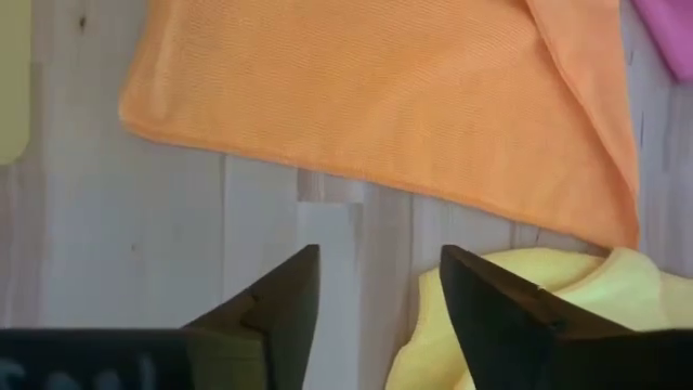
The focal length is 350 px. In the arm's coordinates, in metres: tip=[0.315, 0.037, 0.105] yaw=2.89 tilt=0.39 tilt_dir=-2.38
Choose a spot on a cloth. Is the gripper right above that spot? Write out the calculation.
Cloth: at (617, 286)
Spot straight below the gripper: (326, 219)
Error right in the picture ≈ 0.218 m
Error up in the picture ≈ -0.051 m
Picture right, in the arm's axes = (cos(yaw), sin(yaw)) = (cos(2.89), sin(2.89)) = (-0.969, 0.249)
Picture up, in the arm's axes = (-sin(yaw), cos(yaw)) = (-0.249, -0.969)
Move = error right · picture right + error up · picture up = 0.218 · (-0.969, 0.249) + (-0.051) · (-0.249, -0.969) = (-0.199, 0.104) m
Target = tip + move = (0.315, 0.037) + (-0.199, 0.104) = (0.116, 0.141) m
Length of the move = √((-0.199)² + 0.104²) = 0.225 m
Lined up (within 0.02 m)? 0.225 ≥ 0.02, so no
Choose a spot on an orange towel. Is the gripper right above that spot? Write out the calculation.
Orange towel: at (450, 99)
Spot straight below the gripper: (326, 219)
Error right in the picture ≈ 0.087 m
Error up in the picture ≈ 0.082 m
Picture right, in the arm's axes = (cos(yaw), sin(yaw)) = (cos(2.89), sin(2.89)) = (-0.969, 0.249)
Picture up, in the arm's axes = (-sin(yaw), cos(yaw)) = (-0.249, -0.969)
Move = error right · picture right + error up · picture up = 0.087 · (-0.969, 0.249) + 0.082 · (-0.249, -0.969) = (-0.105, -0.058) m
Target = tip + move = (0.315, 0.037) + (-0.105, -0.058) = (0.210, -0.021) m
Length of the move = √((-0.105)² + (-0.058)²) = 0.120 m
Lined up (within 0.02 m)? 0.120 ≥ 0.02, so no
